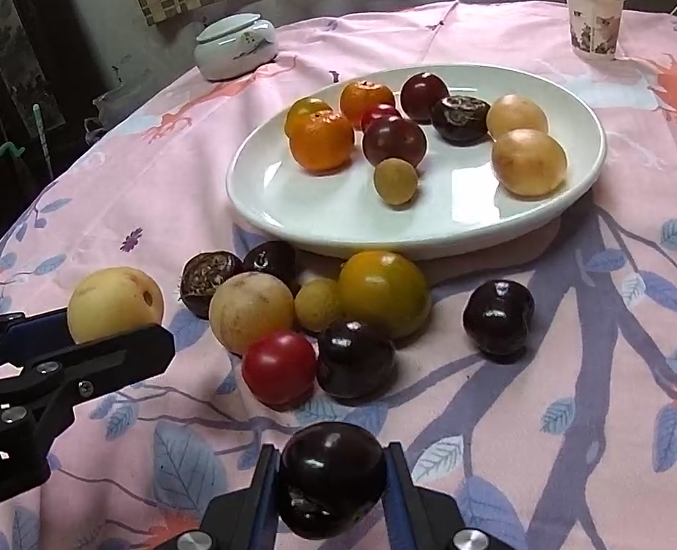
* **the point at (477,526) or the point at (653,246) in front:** point at (477,526)
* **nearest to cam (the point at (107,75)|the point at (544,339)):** point at (544,339)
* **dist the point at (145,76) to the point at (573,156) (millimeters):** 1240
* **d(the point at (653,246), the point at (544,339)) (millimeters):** 95
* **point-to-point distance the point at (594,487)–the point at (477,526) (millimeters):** 46
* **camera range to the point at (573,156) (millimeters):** 251
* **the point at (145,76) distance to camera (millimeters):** 1138
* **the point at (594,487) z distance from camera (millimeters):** 130
